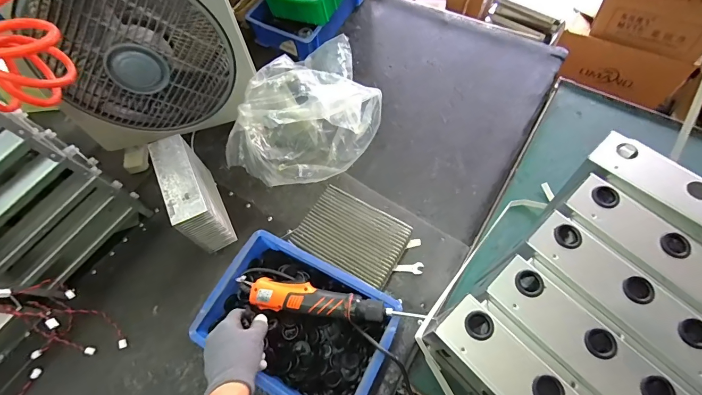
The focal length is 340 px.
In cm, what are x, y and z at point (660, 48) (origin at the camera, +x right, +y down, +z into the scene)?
(110.2, -53.1, 120.9)

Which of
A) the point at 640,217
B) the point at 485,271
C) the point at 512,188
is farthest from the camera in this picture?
the point at 512,188

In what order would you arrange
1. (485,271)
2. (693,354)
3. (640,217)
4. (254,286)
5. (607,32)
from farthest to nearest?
1. (607,32)
2. (485,271)
3. (254,286)
4. (640,217)
5. (693,354)

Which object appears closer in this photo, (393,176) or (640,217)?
(640,217)

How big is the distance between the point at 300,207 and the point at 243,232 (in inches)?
4.97

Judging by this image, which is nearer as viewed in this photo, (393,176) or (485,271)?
(485,271)

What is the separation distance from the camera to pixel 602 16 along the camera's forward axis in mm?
1253

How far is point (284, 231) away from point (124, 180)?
437mm

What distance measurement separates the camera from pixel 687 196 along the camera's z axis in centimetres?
40.1

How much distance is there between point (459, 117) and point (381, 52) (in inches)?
11.08

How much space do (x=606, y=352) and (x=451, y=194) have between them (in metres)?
0.406

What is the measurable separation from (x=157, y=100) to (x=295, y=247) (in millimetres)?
407

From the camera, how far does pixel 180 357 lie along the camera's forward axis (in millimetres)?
609

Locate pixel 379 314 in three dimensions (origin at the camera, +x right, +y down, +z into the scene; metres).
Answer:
(0.044, 0.181, 0.522)

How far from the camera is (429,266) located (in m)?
0.645

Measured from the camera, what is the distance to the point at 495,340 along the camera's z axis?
1.182 feet

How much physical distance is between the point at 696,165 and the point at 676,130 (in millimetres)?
87

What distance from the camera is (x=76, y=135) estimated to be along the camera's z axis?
79.9 centimetres

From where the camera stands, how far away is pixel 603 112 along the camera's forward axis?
2.478 ft

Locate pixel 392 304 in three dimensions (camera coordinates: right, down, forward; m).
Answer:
(0.065, 0.168, 0.536)

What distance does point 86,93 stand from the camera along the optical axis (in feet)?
2.077

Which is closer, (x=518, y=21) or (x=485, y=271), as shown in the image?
(x=485, y=271)

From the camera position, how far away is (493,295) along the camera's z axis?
0.380 metres
